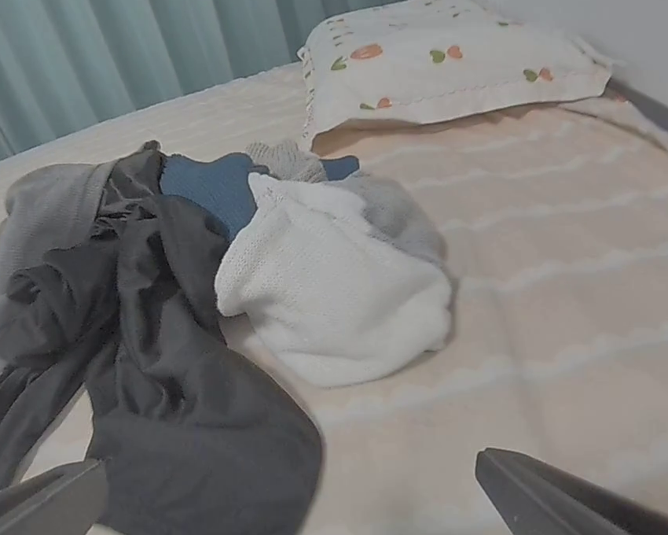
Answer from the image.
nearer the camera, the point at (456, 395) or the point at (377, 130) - The point at (456, 395)
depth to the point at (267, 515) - 19 cm
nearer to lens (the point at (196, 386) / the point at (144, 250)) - The point at (196, 386)
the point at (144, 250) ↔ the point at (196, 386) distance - 11 cm
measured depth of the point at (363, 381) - 25 cm
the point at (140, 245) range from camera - 28 cm
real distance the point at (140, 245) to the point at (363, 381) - 19 cm
